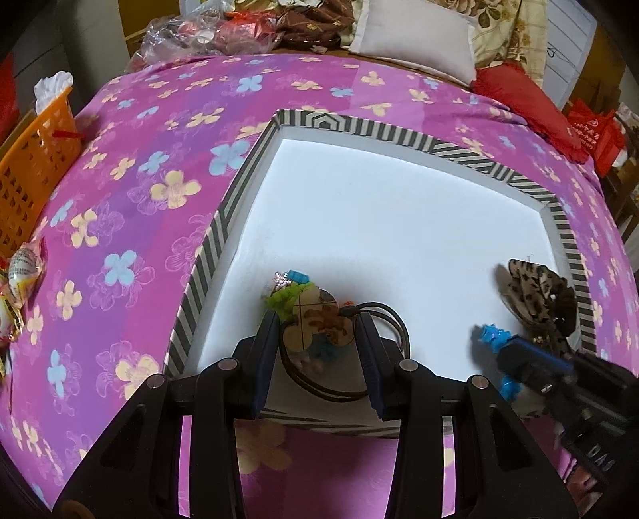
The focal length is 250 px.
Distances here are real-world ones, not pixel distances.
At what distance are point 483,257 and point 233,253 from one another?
19.7 cm

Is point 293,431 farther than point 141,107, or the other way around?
point 141,107

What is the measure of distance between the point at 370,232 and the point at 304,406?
4.91 inches

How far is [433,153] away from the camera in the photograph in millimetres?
200

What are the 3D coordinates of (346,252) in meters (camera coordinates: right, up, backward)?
(0.020, 0.006, -0.167)

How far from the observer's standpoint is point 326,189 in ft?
0.631

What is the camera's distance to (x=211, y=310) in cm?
13.7

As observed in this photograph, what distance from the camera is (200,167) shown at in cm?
19.7

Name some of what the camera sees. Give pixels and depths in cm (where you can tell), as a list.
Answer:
- hair tie [319,331]
- tray [223,223]: 14.1 cm

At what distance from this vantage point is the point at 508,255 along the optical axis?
0.580 ft

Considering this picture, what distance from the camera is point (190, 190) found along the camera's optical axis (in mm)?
189

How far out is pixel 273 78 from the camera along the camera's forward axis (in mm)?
299

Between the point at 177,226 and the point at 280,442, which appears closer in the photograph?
the point at 280,442

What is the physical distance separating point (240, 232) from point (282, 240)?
0.100 ft

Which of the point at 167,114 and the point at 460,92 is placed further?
the point at 460,92

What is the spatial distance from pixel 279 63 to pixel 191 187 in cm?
35.6

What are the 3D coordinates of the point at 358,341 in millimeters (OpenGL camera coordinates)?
(19, -37, -108)

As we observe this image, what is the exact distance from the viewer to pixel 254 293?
0.493 ft
